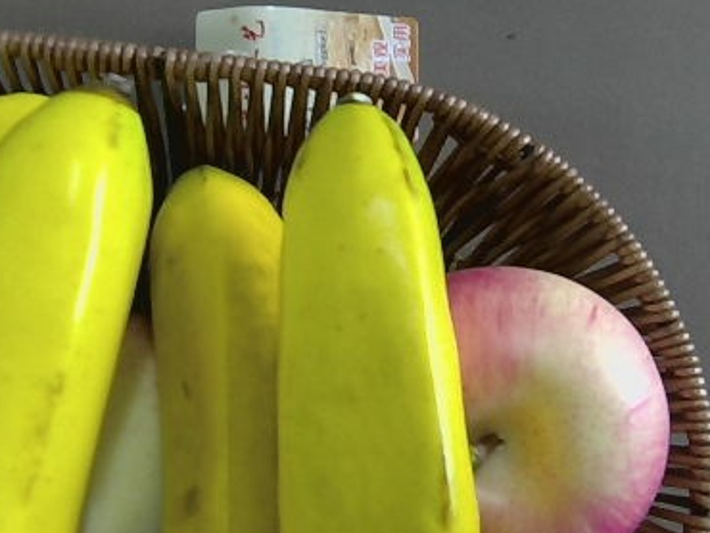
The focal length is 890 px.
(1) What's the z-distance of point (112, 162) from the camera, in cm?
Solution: 19.3
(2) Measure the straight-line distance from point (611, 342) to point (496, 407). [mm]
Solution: 31
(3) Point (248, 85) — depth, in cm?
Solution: 25.2
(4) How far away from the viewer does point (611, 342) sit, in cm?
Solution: 20.5
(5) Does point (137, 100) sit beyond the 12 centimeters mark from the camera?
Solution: Yes
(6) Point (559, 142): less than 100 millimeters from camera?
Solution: No
